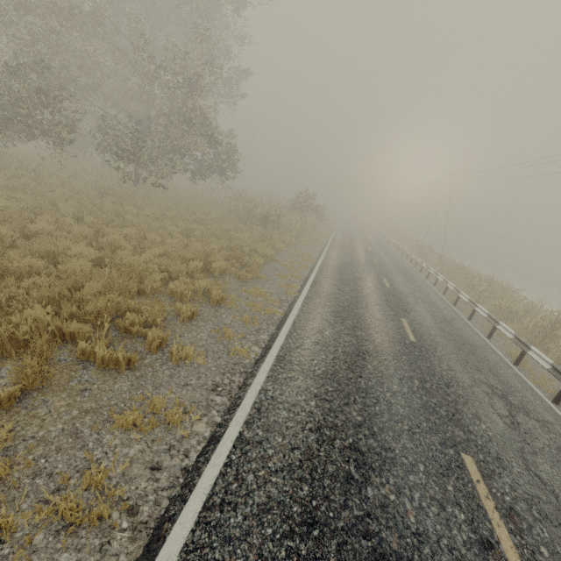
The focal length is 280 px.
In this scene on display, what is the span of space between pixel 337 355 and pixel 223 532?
425 cm

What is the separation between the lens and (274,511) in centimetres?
308

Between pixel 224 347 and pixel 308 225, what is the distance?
70.4ft

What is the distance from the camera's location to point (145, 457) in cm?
343

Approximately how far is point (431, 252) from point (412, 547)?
2867 cm

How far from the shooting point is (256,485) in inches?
130

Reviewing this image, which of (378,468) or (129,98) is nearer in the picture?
(378,468)

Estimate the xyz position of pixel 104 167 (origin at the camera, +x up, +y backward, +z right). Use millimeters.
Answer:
(9437, -23500, -14724)

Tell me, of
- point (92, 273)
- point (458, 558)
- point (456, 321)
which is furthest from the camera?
point (456, 321)

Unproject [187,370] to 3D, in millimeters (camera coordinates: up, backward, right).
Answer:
(-1605, -5012, -1668)

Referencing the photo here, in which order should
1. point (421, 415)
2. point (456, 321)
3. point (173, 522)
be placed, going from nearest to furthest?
1. point (173, 522)
2. point (421, 415)
3. point (456, 321)

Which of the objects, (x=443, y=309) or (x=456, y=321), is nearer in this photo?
(x=456, y=321)

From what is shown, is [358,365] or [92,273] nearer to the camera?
[358,365]

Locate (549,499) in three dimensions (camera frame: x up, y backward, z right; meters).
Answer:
(-3.33, -4.28, 4.10)

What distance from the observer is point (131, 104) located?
2070 centimetres

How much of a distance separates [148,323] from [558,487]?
311 inches

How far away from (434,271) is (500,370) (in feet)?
39.0

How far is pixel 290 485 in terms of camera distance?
3398mm

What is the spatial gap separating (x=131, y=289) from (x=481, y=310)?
13.8 m

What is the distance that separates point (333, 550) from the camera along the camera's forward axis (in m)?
2.88

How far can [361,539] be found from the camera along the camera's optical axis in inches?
119

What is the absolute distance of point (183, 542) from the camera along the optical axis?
8.71ft

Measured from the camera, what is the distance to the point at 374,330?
8.45 meters
